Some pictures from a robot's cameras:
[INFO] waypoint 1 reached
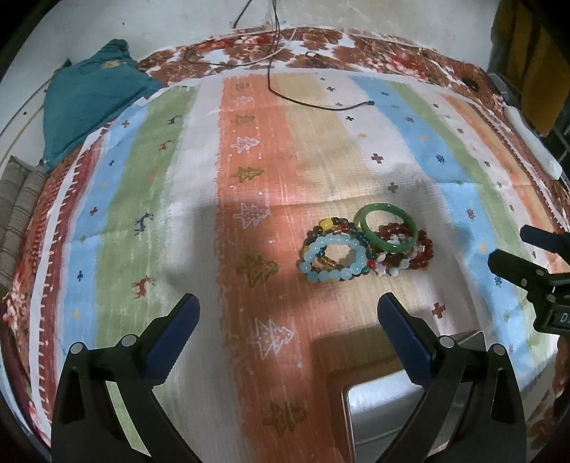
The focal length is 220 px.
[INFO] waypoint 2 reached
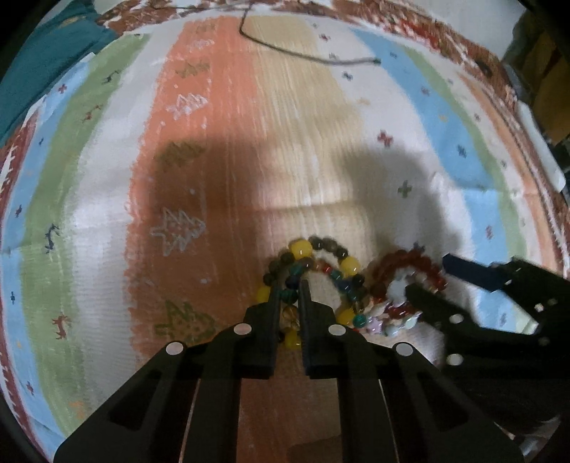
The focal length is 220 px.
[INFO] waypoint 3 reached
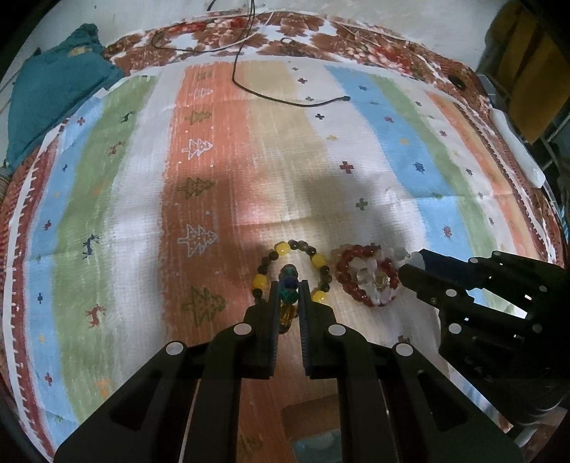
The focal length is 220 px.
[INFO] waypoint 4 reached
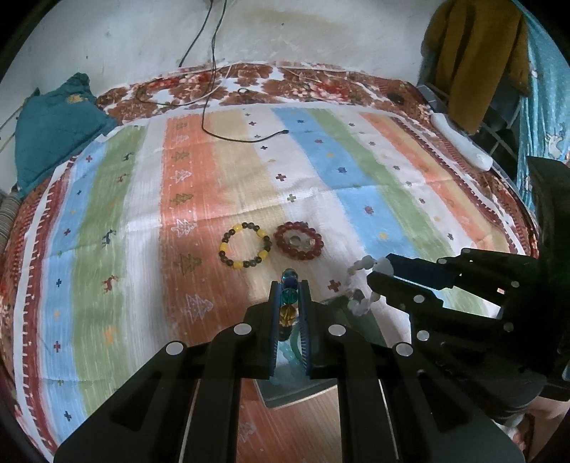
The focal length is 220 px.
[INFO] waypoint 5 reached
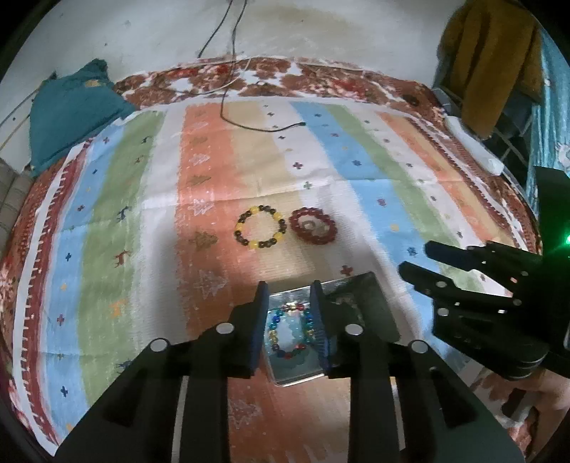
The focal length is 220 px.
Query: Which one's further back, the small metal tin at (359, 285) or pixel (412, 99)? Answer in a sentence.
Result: Pixel (412, 99) is farther.
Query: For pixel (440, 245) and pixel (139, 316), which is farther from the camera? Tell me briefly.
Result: Pixel (139, 316), by depth.
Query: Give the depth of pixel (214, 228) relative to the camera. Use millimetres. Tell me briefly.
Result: Looks like 314mm.
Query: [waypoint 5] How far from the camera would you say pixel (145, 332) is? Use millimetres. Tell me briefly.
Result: Around 208mm.
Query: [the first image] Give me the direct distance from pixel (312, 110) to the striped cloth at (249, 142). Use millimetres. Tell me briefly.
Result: Looks like 143mm.
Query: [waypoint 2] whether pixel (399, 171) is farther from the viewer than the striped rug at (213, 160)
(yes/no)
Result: yes
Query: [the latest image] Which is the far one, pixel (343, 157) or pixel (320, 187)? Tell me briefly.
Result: Looks like pixel (343, 157).
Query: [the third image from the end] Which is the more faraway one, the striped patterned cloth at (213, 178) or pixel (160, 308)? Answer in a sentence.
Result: It's the striped patterned cloth at (213, 178).
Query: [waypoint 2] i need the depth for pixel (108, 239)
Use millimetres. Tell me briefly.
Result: 125mm.
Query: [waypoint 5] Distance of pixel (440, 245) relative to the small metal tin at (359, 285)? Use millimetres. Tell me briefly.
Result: Approximately 114mm.
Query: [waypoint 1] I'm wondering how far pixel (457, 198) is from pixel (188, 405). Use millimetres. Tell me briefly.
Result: Just about 444mm.
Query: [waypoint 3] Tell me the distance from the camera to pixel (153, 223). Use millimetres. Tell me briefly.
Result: 205mm from the camera.
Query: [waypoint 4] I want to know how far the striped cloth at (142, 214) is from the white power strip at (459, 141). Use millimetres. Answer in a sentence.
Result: I'd say 1219mm.
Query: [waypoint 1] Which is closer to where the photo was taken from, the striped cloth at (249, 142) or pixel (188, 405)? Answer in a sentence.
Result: That's pixel (188, 405).
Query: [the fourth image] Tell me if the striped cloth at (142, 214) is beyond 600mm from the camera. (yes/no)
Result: no
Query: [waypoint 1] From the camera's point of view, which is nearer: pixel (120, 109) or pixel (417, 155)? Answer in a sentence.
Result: Pixel (417, 155) is in front.
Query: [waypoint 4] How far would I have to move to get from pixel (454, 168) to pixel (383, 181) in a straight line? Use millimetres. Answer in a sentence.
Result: That's roughly 466mm.
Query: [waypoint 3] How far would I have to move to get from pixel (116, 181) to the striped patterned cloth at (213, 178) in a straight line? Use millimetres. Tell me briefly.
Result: Around 141mm, point to point.
